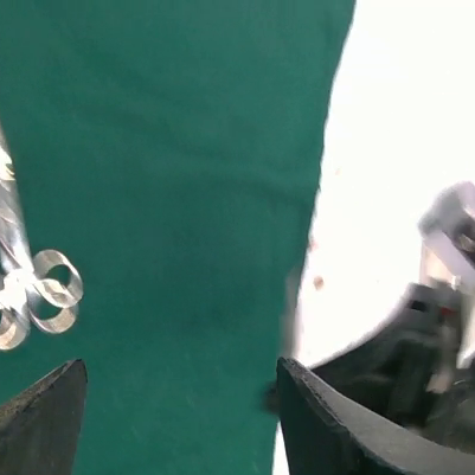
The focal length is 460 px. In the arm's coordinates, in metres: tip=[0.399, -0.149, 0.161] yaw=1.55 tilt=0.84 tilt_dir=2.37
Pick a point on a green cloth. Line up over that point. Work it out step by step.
Green cloth: at (165, 121)
Going straight down, the gripper lands at: (33, 276)
Error right in the picture ≈ 0.089 m
Error up in the picture ≈ 0.087 m
Picture right, in the arm's axes = (cos(yaw), sin(yaw)) = (cos(1.55), sin(1.55)) = (0.021, 1.000)
Picture up, in the arm's axes = (-sin(yaw), cos(yaw)) = (-1.000, 0.021)
Move = error right × picture right + error up × picture up = 0.089 × (0.021, 1.000) + 0.087 × (-1.000, 0.021) = (-0.085, 0.091) m
Target = tip + move = (0.399, -0.149) + (-0.085, 0.091) = (0.314, -0.058) m
Distance to move = √((-0.085)² + 0.091²) = 0.125 m
Lined up already (within 0.02 m)? 0.125 ≥ 0.02, so no
